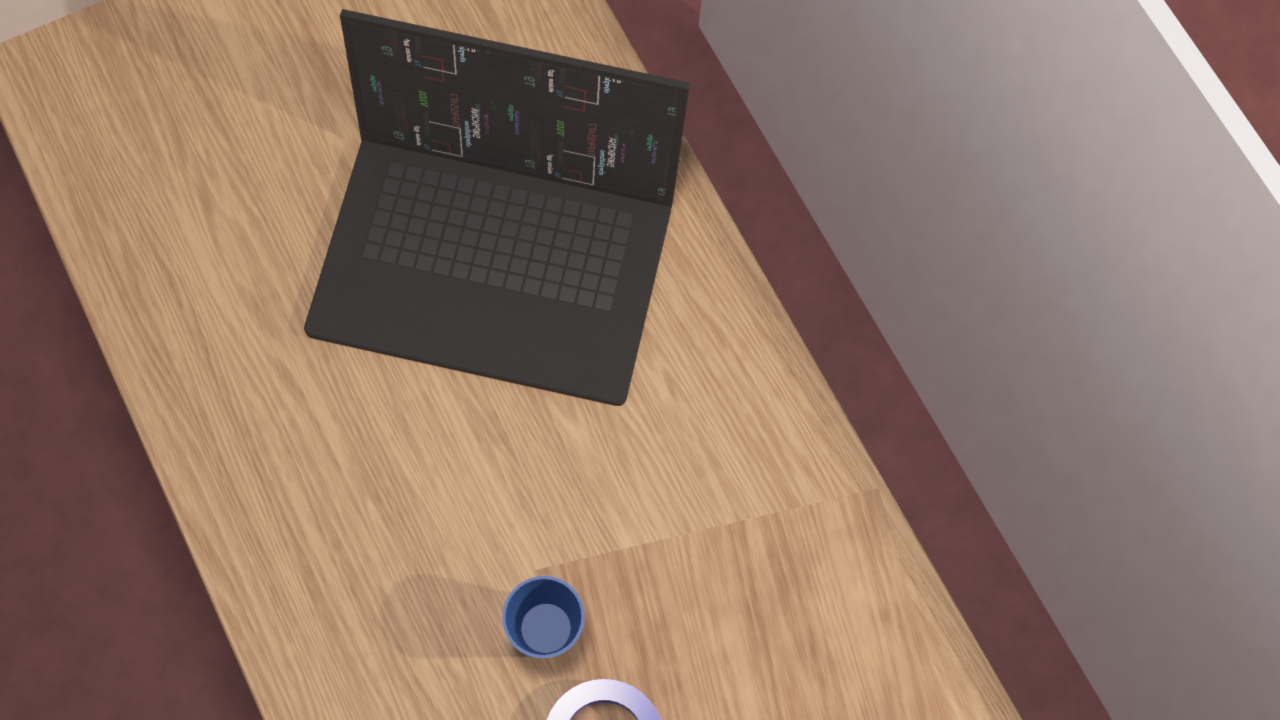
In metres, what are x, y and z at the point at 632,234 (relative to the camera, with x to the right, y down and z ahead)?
(-0.008, -0.131, 1.642)

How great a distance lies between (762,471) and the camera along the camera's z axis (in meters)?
1.579

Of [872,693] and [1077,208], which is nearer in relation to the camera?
[872,693]

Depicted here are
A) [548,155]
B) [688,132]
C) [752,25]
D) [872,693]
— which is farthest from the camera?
[688,132]

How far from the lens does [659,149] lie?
1565 millimetres

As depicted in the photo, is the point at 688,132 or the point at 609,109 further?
the point at 688,132

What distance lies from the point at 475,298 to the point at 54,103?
1.675ft

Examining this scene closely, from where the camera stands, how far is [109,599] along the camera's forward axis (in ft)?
7.309

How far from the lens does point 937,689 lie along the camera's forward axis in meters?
1.516

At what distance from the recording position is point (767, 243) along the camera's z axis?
2421mm

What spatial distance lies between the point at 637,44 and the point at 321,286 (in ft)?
3.461

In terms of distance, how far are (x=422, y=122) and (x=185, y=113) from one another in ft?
0.902

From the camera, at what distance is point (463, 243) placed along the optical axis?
1.633 m

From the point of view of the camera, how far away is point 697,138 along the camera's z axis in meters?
2.474

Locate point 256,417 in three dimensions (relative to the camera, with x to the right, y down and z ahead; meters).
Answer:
(-0.387, 0.058, 1.583)

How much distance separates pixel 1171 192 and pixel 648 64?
1.218 m

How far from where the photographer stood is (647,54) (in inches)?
99.12
